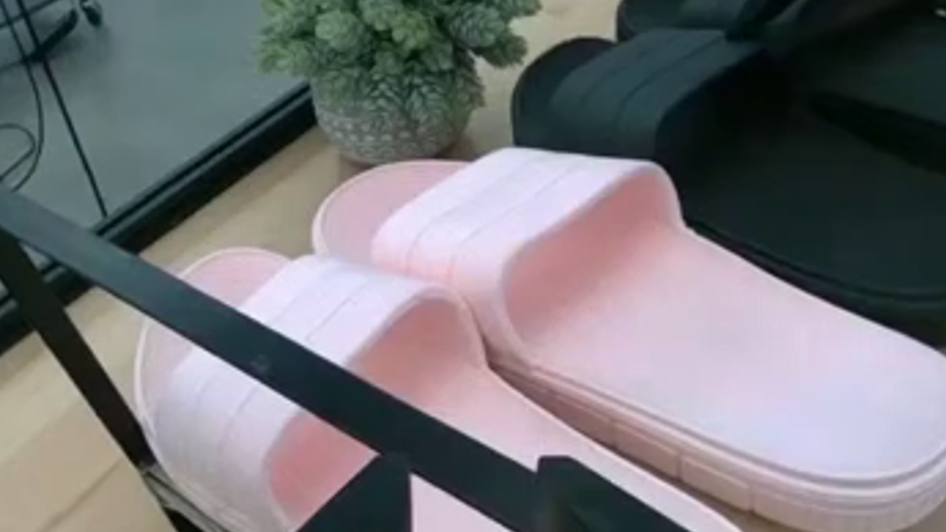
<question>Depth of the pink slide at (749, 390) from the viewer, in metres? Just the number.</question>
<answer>0.278</answer>
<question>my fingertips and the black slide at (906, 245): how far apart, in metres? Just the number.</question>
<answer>0.267</answer>
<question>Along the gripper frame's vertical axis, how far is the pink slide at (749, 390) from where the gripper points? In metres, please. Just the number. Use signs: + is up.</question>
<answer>-0.052</answer>
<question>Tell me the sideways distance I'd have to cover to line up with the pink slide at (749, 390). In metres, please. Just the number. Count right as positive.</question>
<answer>+0.099</answer>
